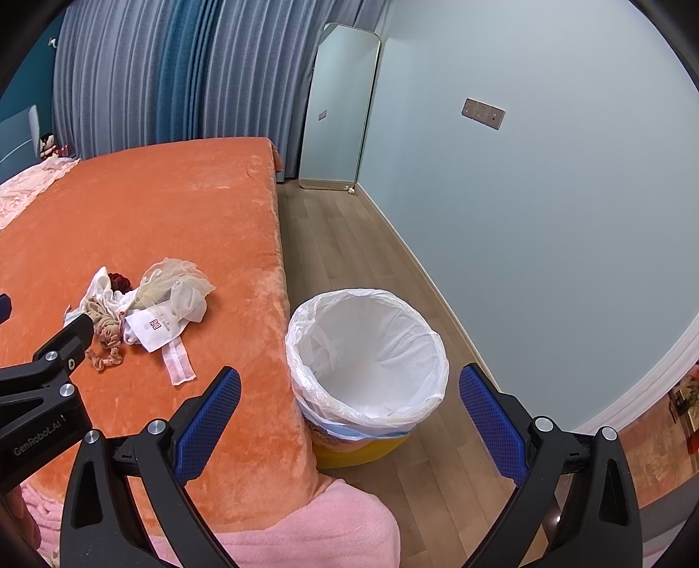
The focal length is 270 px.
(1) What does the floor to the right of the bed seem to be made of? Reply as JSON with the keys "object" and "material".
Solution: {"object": "floor", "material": "wood or wood-look planks"}
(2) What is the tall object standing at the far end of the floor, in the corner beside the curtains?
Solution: It is a tall standing mirror.
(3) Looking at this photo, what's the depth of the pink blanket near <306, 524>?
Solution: 8.7in
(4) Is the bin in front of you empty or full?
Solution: The bin looks empty, with just a liner bag in it.
